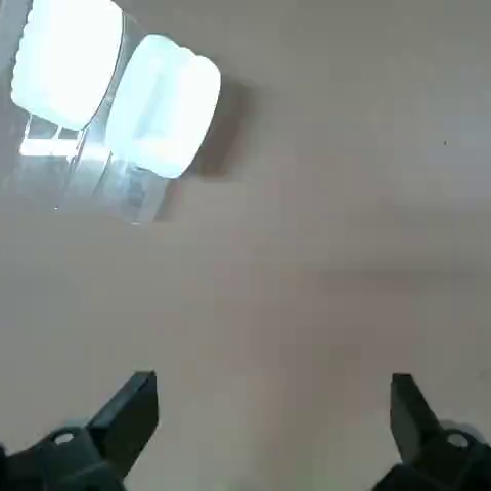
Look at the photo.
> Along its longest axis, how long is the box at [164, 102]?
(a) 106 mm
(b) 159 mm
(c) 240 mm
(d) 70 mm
(b) 159 mm
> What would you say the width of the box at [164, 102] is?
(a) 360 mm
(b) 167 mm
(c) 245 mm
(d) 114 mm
(d) 114 mm
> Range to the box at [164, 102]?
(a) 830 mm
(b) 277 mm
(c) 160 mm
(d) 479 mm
(d) 479 mm
